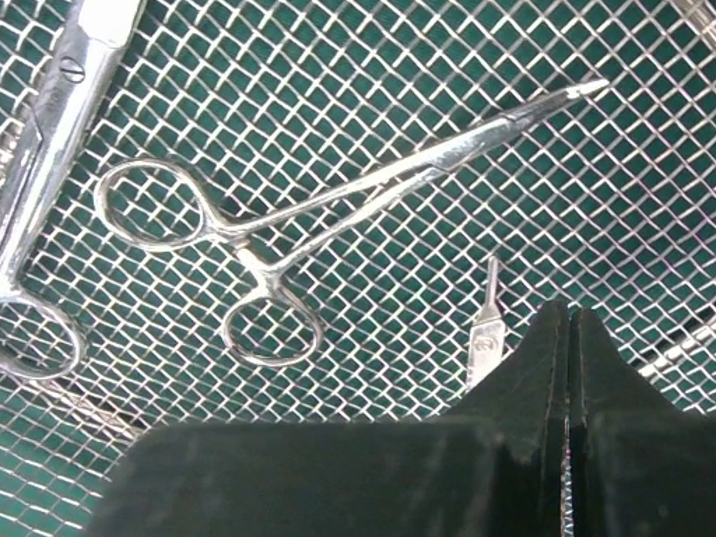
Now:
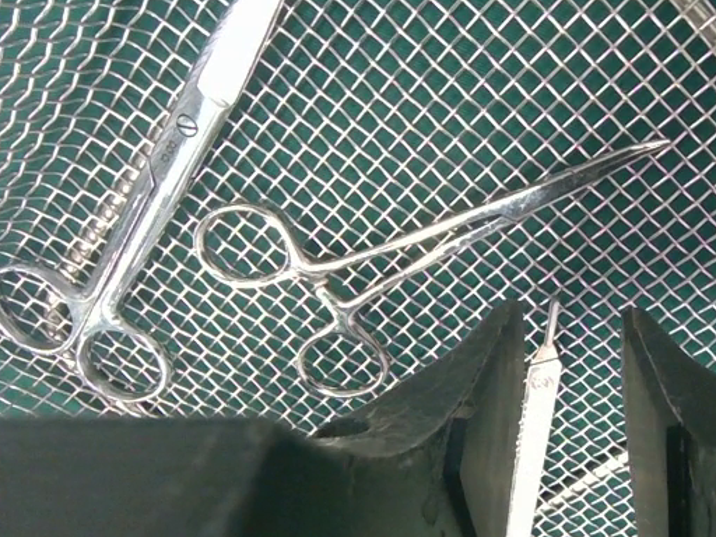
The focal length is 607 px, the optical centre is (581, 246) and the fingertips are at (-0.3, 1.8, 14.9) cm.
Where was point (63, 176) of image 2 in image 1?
out of view
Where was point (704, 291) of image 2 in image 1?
[651, 243]
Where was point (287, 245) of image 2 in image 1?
[201, 204]
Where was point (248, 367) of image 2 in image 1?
[171, 337]
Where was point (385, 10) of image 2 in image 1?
out of view
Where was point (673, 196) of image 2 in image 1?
[613, 144]
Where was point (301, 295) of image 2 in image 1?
[222, 259]
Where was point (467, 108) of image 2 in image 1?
[389, 48]
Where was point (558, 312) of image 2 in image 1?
[498, 269]
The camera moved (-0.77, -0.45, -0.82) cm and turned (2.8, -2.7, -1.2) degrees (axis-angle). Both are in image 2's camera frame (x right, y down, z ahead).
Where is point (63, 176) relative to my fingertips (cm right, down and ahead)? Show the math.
In image 1: out of view, so can't triangulate
Depth ~ 15.4 cm
Right of the camera ~ -13.3 cm
Down from the camera ~ -1.8 cm
Offset = (right, down, depth) - fingertips = (-13.3, -1.8, 15.4) - (-0.3, 1.8, 14.9) = (-13.0, -3.6, 0.5) cm
If I closed now, would that point be between the fingertips? no
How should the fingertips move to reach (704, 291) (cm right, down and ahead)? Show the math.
In image 1: (651, 243)
Lens distortion: small
Corrected for the turn = (651, 243) rotated by (-2.8, 2.7, 1.2) degrees = (680, 275)
Shift in x = 680 - 704 = -24 px
Pixels from centre = 680 - 581 = 99 px
Depth = (focal length * move right - pixels from centre * move ahead) / shift = (607 * (-0.77) - 99 * (-0.82)) / (-24) = (-467.39 - (-81.18)) / (-24) = -386.21 / (-24) = 16.1 cm
Right of the camera = (x - centre x) * depth / focal length = (704 - 581) * 16.1 / 607 = 3.3 cm
Down from the camera = (y - centre y) * depth / focal length = (291 - 246) * 16.1 / 607 = 1.2 cm
Offset = (right, down, depth) - fingertips = (3.3, 1.2, 16.1) - (-0.3, 1.8, 14.9) = (3.6, -0.6, 1.2) cm
If I closed now, would that point be between the fingertips? maybe
